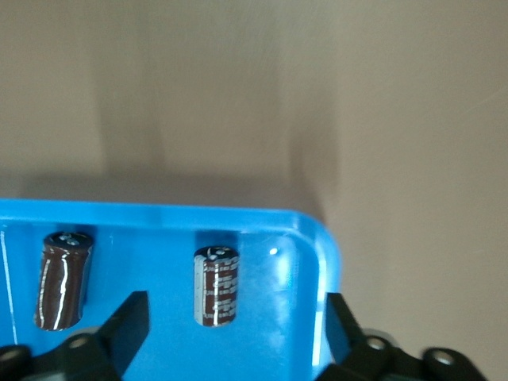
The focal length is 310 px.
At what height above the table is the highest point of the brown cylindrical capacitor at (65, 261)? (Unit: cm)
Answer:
3.2 centimetres.
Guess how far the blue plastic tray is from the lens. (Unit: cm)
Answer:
21.7 centimetres.
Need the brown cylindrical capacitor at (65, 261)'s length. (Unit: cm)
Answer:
6.4 centimetres.
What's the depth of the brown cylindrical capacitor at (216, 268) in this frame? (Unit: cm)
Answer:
20.0 centimetres.
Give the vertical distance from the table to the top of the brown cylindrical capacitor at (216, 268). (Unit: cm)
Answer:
2.2 centimetres.
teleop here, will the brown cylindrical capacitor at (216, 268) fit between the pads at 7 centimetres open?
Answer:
Yes.
